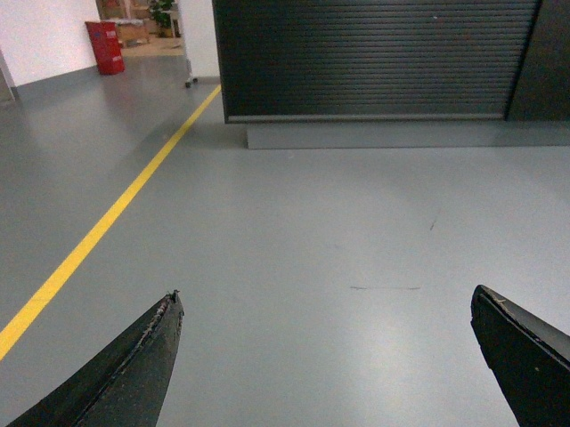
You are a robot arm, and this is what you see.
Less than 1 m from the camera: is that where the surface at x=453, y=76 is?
No
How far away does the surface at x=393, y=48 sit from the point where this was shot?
1.54 m
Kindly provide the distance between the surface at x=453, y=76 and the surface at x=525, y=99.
0.36 m
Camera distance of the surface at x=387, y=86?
1.62 m
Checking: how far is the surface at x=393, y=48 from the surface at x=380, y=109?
0.26 m
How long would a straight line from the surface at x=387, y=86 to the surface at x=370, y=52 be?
0.17 m
